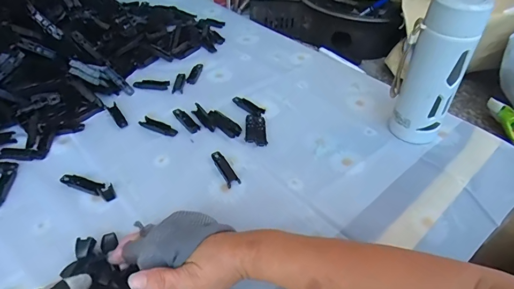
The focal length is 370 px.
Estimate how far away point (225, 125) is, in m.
0.569
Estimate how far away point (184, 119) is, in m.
0.575
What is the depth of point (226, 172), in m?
0.506
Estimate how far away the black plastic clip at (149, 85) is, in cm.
65.1
